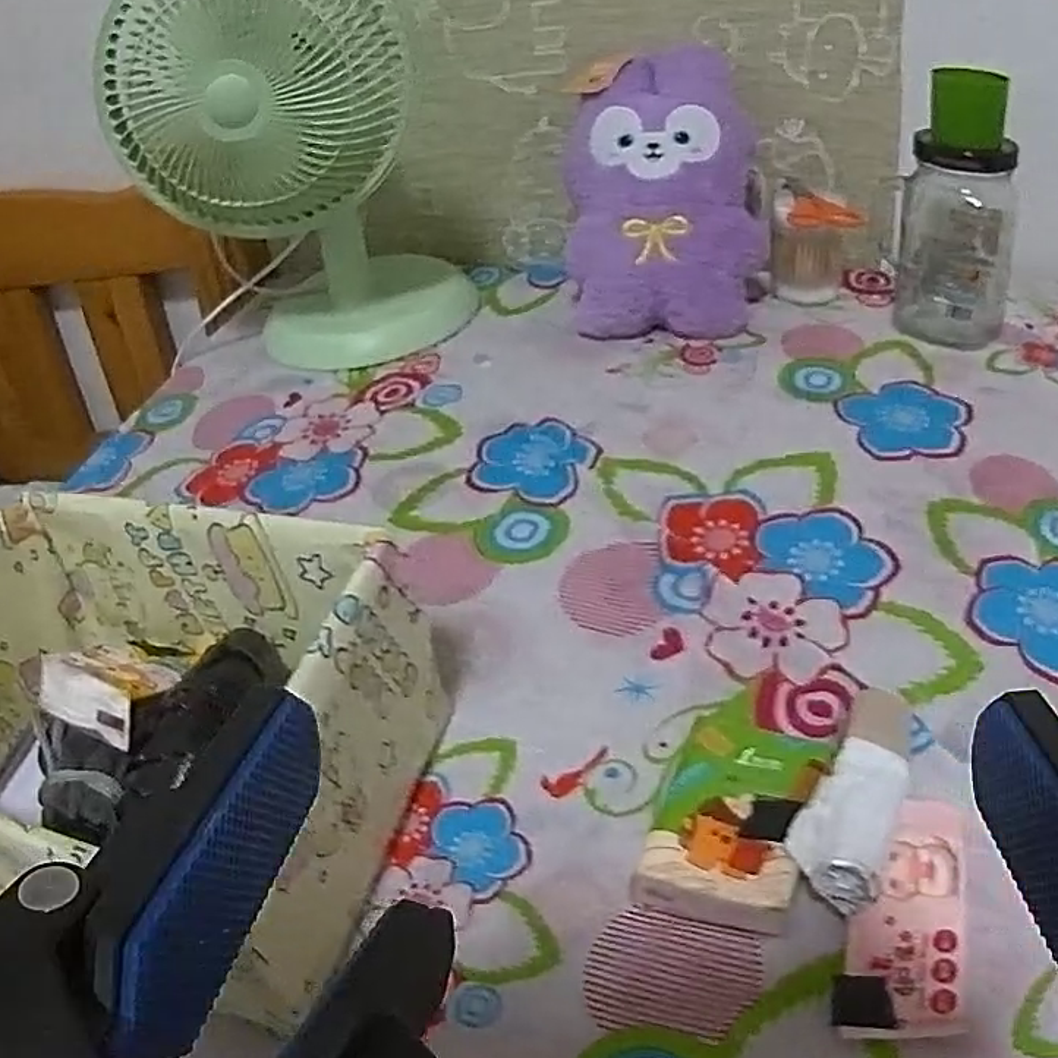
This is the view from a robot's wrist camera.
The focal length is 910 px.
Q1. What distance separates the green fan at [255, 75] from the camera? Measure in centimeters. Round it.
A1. About 46 cm.

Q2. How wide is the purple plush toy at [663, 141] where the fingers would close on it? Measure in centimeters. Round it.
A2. About 12 cm.

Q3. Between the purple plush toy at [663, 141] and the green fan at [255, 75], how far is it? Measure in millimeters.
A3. About 278 mm.

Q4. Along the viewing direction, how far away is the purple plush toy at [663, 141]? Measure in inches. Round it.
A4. About 24 in.

